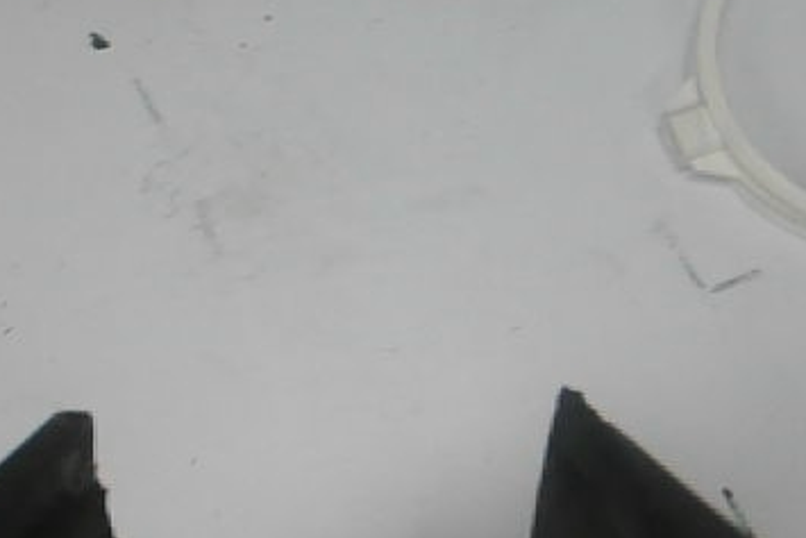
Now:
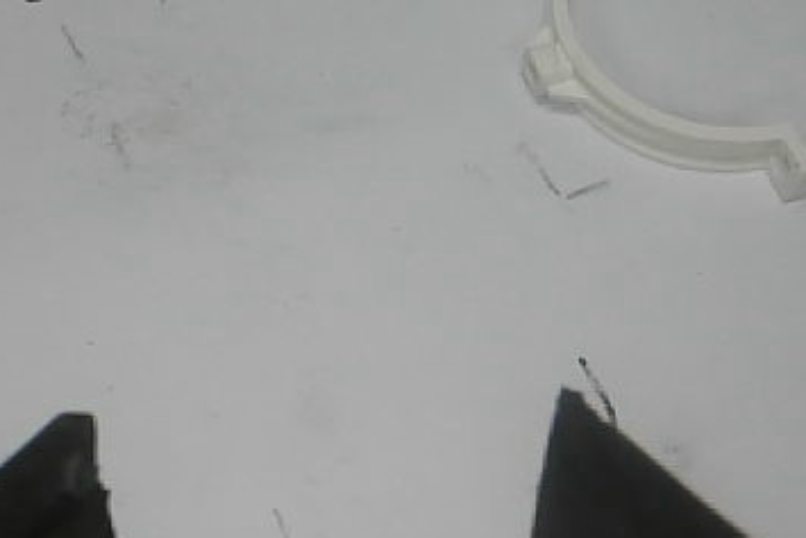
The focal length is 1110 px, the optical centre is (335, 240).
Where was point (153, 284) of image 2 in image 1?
[253, 401]
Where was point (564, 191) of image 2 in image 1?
[708, 283]
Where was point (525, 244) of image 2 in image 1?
[662, 349]
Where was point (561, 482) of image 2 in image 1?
on the gripper
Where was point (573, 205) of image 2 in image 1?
[718, 300]
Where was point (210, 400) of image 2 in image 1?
[321, 537]
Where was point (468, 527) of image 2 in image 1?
out of view
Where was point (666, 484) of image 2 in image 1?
on the gripper
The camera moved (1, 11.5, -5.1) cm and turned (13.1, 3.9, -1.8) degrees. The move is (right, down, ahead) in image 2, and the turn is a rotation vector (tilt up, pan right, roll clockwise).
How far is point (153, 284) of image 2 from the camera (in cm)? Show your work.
In image 1: (253, 401)
Lens distortion: small
With the camera's turn undone = (253, 401) rotated by (-13.1, -3.9, 1.8) degrees = (159, 672)
Parallax in y = 672 - 284 = 388 px
Pixels from centre = 672 - 240 = 432 px
Depth = (focal length * move down - pixels from centre * move ahead) / parallax = (1110 * 11.5 - 432 * (-5.1)) / 388 = (12765 - (-2203.2)) / 388 = 14968.2 / 388 = 38.6 cm
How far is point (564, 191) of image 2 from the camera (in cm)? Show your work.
In image 1: (708, 283)
Lens distortion: small
With the camera's turn undone = (708, 283) rotated by (-13.1, -3.9, 1.8) degrees = (632, 551)
Parallax in y = 551 - 191 = 360 px
Pixels from centre = 551 - 240 = 311 px
Depth = (focal length * move down - pixels from centre * move ahead) / parallax = (1110 * 11.5 - 311 * (-5.1)) / 360 = (12765 - (-1586.1)) / 360 = 14351.1 / 360 = 39.9 cm
